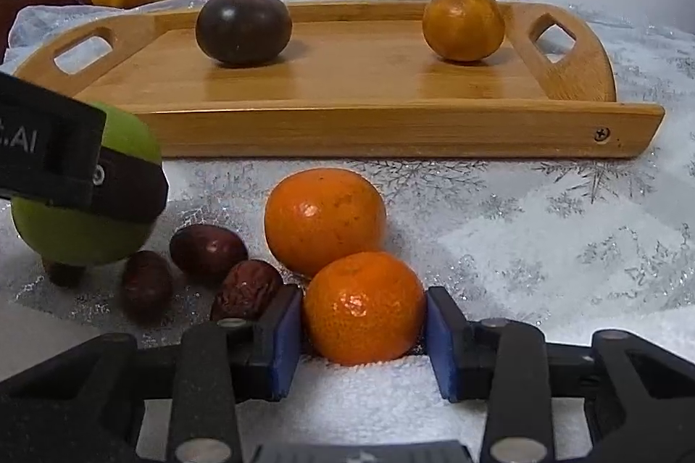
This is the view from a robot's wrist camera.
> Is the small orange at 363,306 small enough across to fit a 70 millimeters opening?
Yes.
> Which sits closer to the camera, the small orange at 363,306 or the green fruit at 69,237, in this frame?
Going with the small orange.
